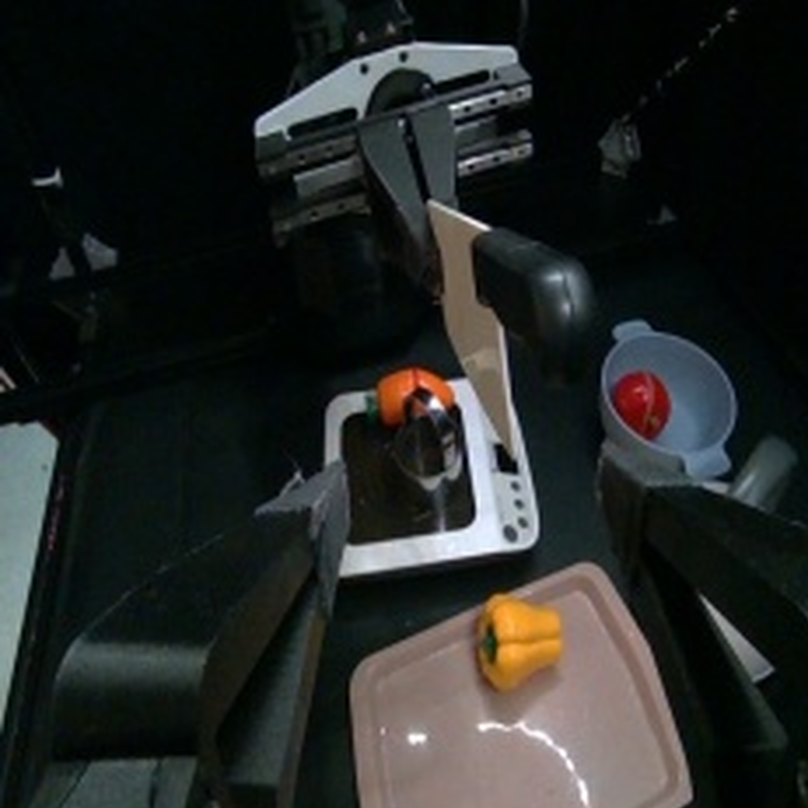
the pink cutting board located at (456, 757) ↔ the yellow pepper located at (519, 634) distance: 77mm
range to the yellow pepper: 389mm
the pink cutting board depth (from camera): 383mm
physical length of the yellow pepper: 62mm
